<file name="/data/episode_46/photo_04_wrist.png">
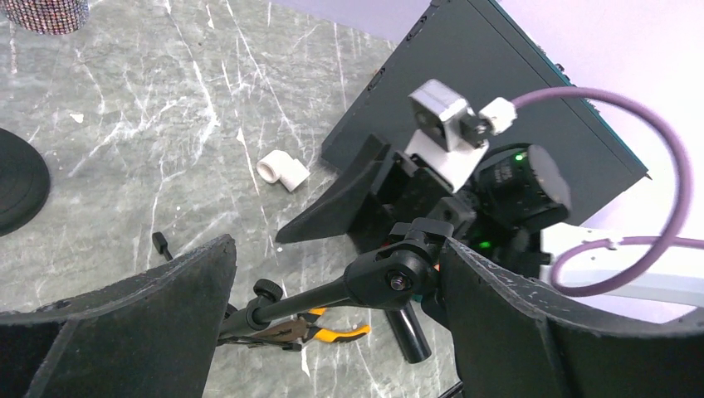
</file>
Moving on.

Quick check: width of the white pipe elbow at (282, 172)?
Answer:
4.2 centimetres.
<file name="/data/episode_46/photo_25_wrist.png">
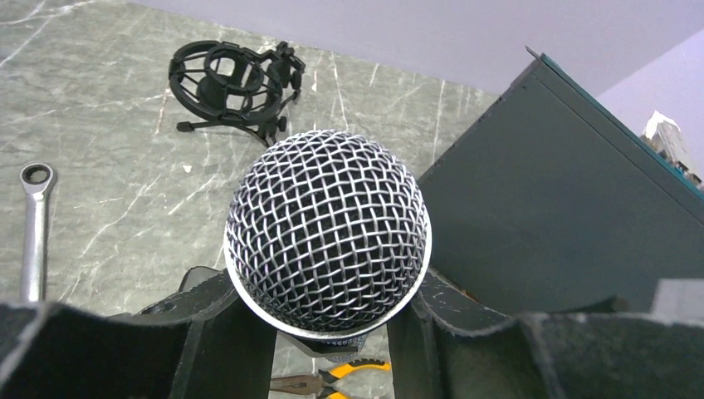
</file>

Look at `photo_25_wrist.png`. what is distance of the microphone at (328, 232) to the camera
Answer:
8.6 centimetres.
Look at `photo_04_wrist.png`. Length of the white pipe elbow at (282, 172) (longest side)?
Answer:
6.0 centimetres.
